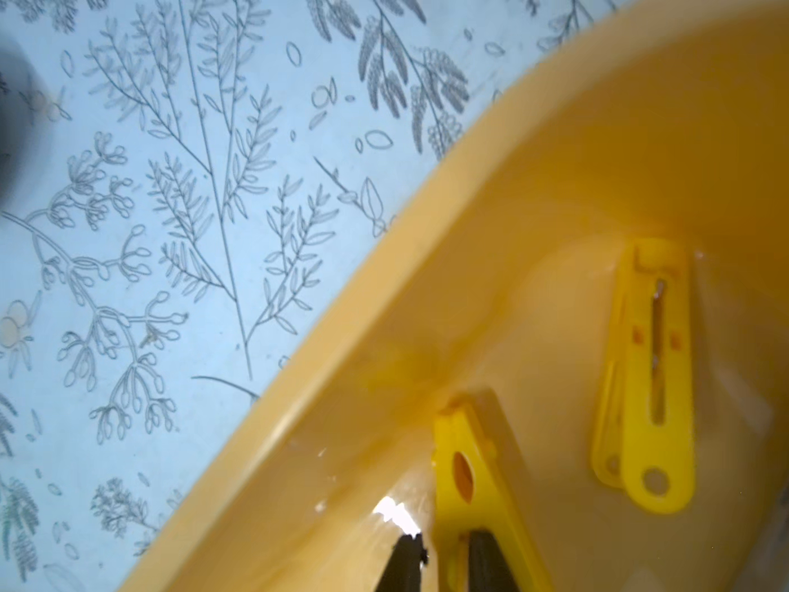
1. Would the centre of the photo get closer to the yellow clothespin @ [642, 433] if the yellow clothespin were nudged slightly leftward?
Yes
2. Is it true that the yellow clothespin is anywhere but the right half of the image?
No
